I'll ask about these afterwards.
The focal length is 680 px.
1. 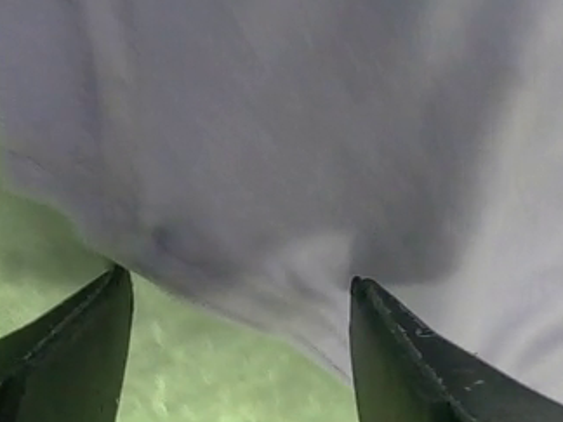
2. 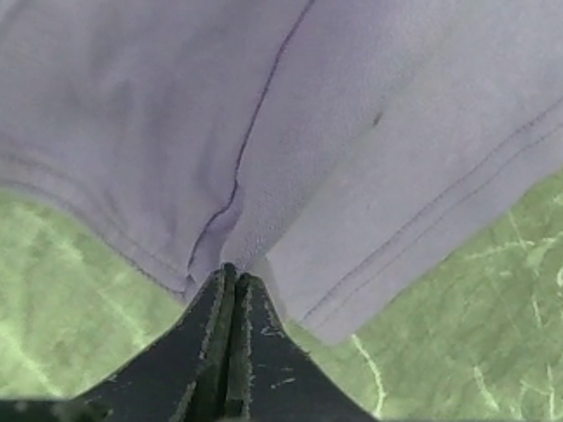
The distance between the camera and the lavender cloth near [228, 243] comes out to 21.9 cm.
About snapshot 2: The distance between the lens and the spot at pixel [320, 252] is 23.4 cm.
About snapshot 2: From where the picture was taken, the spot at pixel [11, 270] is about 21.6 cm away.
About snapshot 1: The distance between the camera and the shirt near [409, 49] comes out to 11.6 cm.
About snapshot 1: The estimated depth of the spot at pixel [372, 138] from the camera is 12.9 cm.
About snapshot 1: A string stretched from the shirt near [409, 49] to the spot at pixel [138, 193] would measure 5.7 cm.
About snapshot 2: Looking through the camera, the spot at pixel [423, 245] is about 24.0 cm away.
